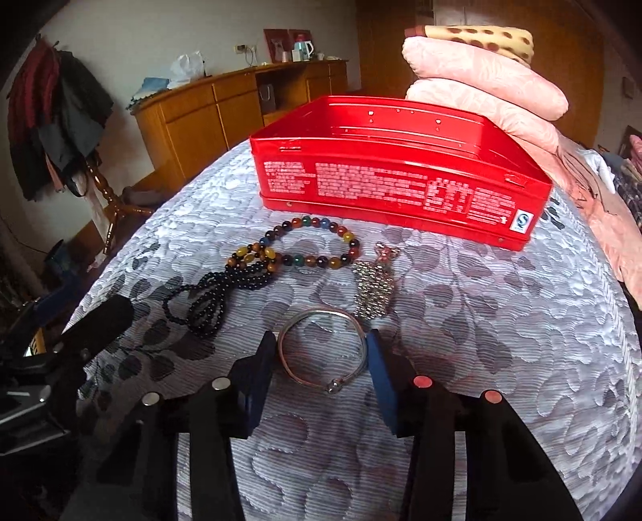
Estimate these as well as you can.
please estimate depth for point (x=163, y=347)
a. 9.3 centimetres
b. 13.0 centimetres
c. 4.7 centimetres
d. 6.6 centimetres
Answer: b.
Estimate the true distance between point (x=412, y=353) and point (x=163, y=100).
a. 161.2 centimetres
b. 322.9 centimetres
c. 80.5 centimetres
Answer: a.
How far apart are point (x=441, y=156) and point (x=510, y=274) in real space, point to point?
a. 10.2 centimetres
b. 16.8 centimetres
Answer: a.
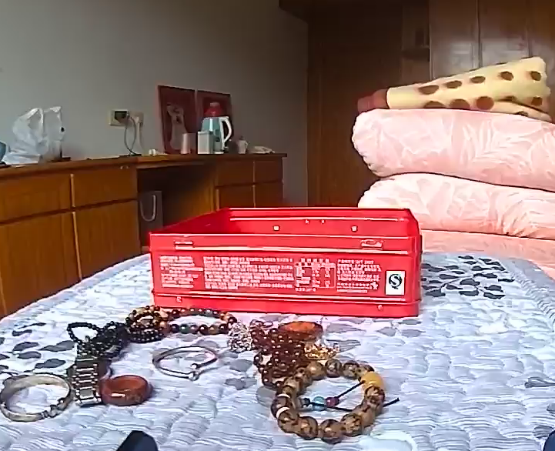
please estimate depth for point (x=451, y=232)
a. 112.8 centimetres
b. 25.7 centimetres
c. 53.9 centimetres
Answer: a.
Estimate the true distance between point (x=449, y=59) and point (x=442, y=194).
a. 789.6 centimetres
b. 1335.5 centimetres
c. 466.9 centimetres
d. 276.0 centimetres
Answer: d.
How far apart are point (x=451, y=232) and point (x=188, y=51) in real space, point to point?
a. 256.0 centimetres
b. 458.7 centimetres
c. 821.8 centimetres
d. 1472.4 centimetres
Answer: a.
